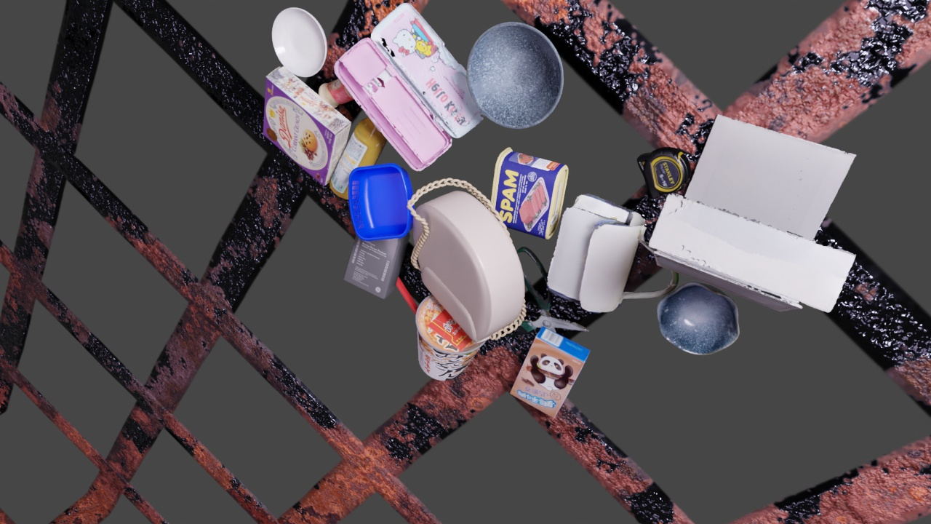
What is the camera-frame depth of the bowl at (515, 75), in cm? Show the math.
Opposite edges: (515, 22), (515, 129)
Real span across the line of sight: about 14.3 cm
Span in the image = 129 - 22 = 107 px
Focal length: about 670 px
Depth = focal length * real span / span in the image = 670 * 14.3 / 107 = 89.5 cm
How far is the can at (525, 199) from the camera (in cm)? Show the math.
Opposite edges: (492, 180), (563, 201)
Real span across the line of sight: about 10.7 cm
Span in the image = sqrt((563 - 492)^2 + (201 - 180)^2) = 74 px
Depth = focal length * real span / span in the image = 670 * 10.7 / 74 = 96.9 cm
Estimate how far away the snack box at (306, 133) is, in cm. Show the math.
Opposite edges: (265, 85), (344, 150)
Real span across the line of sight: about 16.6 cm
Span in the image = sqrt((344 - 265)^2 + (150 - 85)^2) = 102 px
Depth = focal length * real span / span in the image = 670 * 16.6 / 102 = 109.0 cm
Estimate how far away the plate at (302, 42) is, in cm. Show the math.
Opposite edges: (300, 7), (300, 77)
Real span across the line of sight: about 11.0 cm
Span in the image = 77 - 7 = 70 px
Depth = focal length * real span / span in the image = 670 * 11.0 / 70 = 105.3 cm
